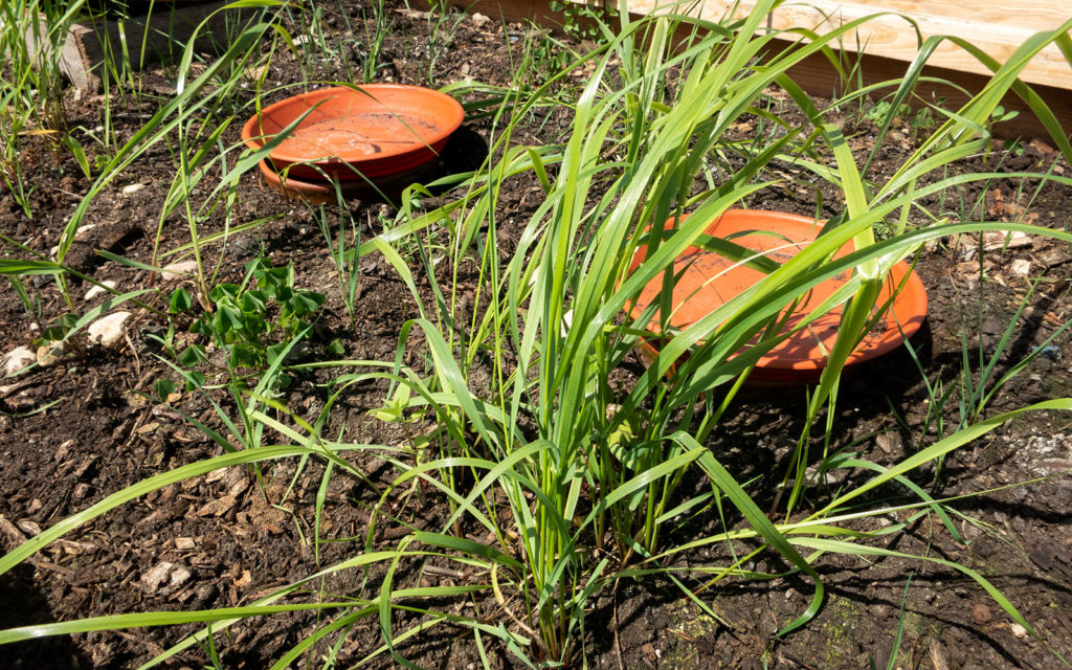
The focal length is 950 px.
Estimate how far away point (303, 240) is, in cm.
98.7
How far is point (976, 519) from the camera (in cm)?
67.6
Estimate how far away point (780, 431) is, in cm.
75.0
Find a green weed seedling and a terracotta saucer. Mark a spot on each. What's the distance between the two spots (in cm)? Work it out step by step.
Green weed seedling: at (252, 316), depth ≈ 76.5 cm
Terracotta saucer: at (735, 278), depth ≈ 86.7 cm
Difference across the image ≈ 41.2 cm
Depth difference = 86.7 - 76.5 = 10.2 cm
Straight-line distance = √(difference across the image² + depth difference²) = √(41.2² + 10.2²) = 42.4 cm
